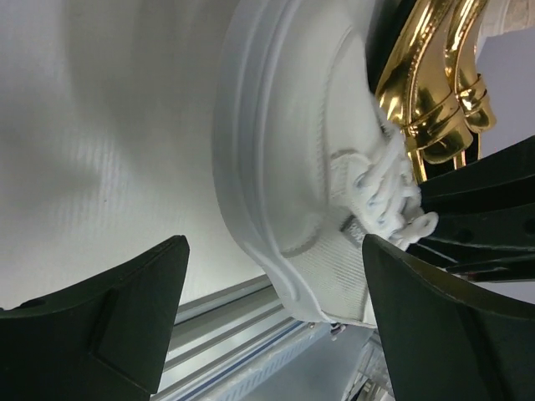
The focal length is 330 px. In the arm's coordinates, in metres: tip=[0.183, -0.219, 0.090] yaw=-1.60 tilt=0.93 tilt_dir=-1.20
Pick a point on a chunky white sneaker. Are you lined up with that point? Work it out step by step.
Chunky white sneaker: pixel (309, 154)
Spot straight below the gripper: (273, 243)
Error right in the picture ≈ 0.010 m
Error up in the picture ≈ 0.043 m
Picture right, in the arm's axes = (cos(yaw), sin(yaw)) = (cos(-1.60), sin(-1.60)) = (-0.029, -1.000)
Picture up, in the arm's axes = (-sin(yaw), cos(yaw)) = (1.000, -0.029)
Move = error right × picture right + error up × picture up = 0.010 × (-0.029, -1.000) + 0.043 × (1.000, -0.029) = (0.043, -0.011) m
New position = tip + move = (0.183, -0.219) + (0.043, -0.011) = (0.226, -0.230) m
Distance to move = √(0.043² + (-0.011)²) = 0.044 m
Lined up (within 0.02 m)? 0.044 ≥ 0.02, so no
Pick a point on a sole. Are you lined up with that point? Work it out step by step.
Sole: pixel (259, 27)
Spot straight below the gripper: (273, 243)
Error right in the picture ≈ -0.003 m
Error up in the picture ≈ 0.088 m
Picture right, in the arm's axes = (cos(yaw), sin(yaw)) = (cos(-1.60), sin(-1.60)) = (-0.029, -1.000)
Picture up, in the arm's axes = (-sin(yaw), cos(yaw)) = (1.000, -0.029)
Move = error right × picture right + error up × picture up = -0.003 × (-0.029, -1.000) + 0.088 × (1.000, -0.029) = (0.088, 0.000) m
New position = tip + move = (0.183, -0.219) + (0.088, 0.000) = (0.271, -0.219) m
Distance to move = √(0.088² + 0.000²) = 0.088 m
Lined up (within 0.02 m)? 0.088 ≥ 0.02, so no
